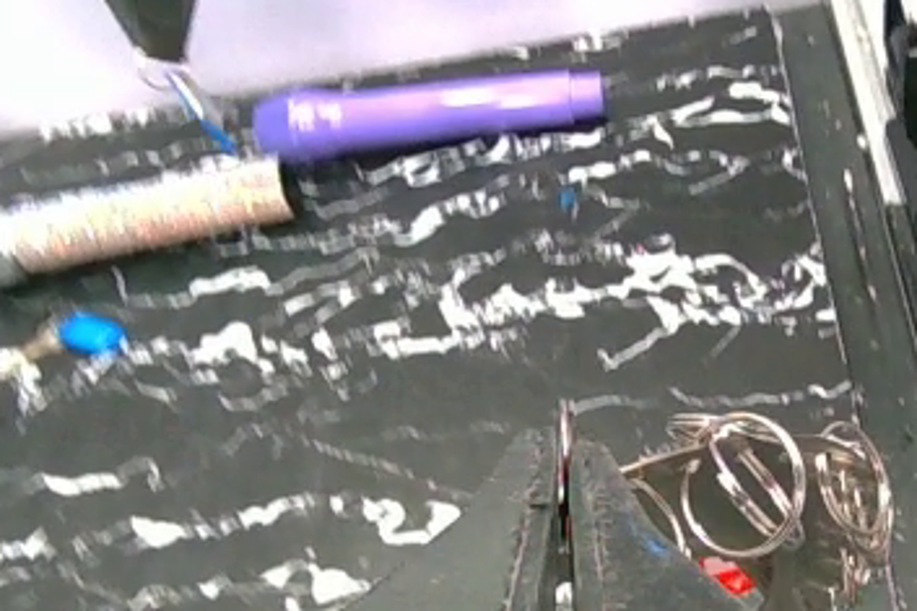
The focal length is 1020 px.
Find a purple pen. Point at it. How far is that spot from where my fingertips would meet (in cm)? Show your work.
Where the fingertips would meet: pixel (562, 460), depth ≈ 14.9 cm
Purple pen: pixel (302, 126), depth ≈ 66.5 cm
Ahead = object depth - fingertip depth = 66.5 - 14.9 = 51.6 cm
Right of the fingertips ≈ -17.7 cm
Down from the fingertips ≈ -15.5 cm
Total distance = √(ahead² + right² + down²) = √(51.6² + (-17.7)² + (-15.5)²) = 56.7 cm
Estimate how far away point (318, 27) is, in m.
0.763
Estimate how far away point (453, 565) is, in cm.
9.3
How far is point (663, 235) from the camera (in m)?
0.590
